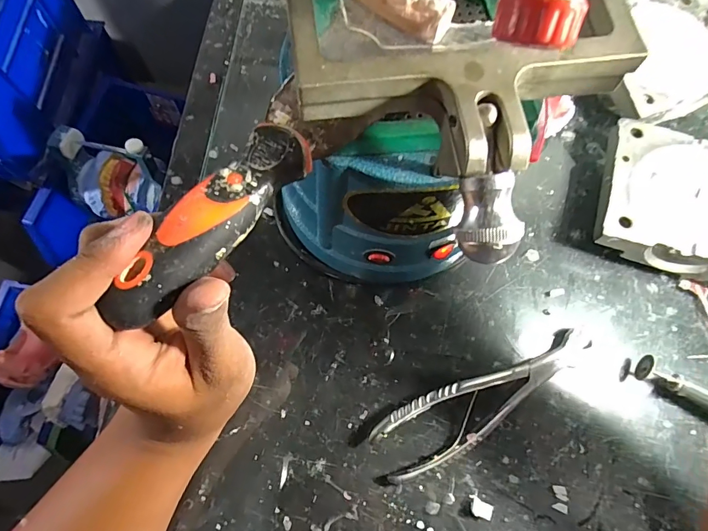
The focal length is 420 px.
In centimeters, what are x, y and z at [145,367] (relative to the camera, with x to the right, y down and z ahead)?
(-9.0, 4.4, 17.9)

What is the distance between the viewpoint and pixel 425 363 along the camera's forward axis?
0.331m

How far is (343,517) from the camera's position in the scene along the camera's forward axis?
29.3 cm

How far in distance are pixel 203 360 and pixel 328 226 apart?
0.433 ft

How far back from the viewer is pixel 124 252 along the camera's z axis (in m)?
0.163

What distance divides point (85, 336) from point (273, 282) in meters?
0.193

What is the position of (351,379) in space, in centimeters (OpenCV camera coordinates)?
(-0.2, 8.8, 32.5)

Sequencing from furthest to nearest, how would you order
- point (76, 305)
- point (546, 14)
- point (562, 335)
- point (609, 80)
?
point (562, 335) → point (609, 80) → point (76, 305) → point (546, 14)

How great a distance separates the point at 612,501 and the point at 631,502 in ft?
0.044

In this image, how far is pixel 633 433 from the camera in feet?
1.048

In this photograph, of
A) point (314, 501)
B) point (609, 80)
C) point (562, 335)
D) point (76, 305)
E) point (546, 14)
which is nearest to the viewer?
point (546, 14)

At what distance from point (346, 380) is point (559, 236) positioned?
0.734 ft

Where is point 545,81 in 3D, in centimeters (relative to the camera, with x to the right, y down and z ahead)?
(7.5, -7.3, 16.8)

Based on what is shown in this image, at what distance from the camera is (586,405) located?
327 millimetres

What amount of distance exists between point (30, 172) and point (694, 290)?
0.621 metres

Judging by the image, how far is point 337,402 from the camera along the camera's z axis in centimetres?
31.9

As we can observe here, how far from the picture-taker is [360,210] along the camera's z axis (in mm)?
258

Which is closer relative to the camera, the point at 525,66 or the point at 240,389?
the point at 525,66

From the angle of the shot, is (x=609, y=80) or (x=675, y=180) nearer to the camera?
(x=609, y=80)

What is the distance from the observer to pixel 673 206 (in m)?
0.339

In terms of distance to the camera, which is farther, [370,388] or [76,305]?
[370,388]

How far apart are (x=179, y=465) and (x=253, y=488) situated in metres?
0.077

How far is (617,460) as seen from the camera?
1.027 feet
